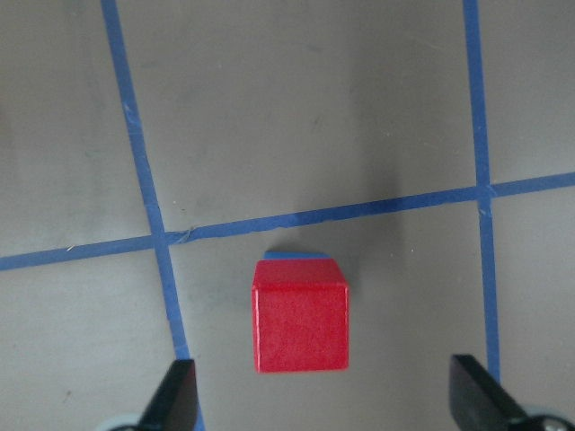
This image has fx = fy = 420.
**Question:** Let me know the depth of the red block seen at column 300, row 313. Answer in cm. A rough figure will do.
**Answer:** It's about 21 centimetres away.

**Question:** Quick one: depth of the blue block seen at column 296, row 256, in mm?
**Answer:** Close to 297 millimetres.

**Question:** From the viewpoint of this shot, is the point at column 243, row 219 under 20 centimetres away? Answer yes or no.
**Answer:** no

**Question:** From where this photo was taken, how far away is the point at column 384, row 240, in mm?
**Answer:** Depth: 304 millimetres.

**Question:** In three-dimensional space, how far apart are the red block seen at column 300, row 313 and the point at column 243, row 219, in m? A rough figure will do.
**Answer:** Approximately 0.11 metres.

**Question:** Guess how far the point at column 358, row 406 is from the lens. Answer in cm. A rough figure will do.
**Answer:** I'd estimate 33 centimetres.

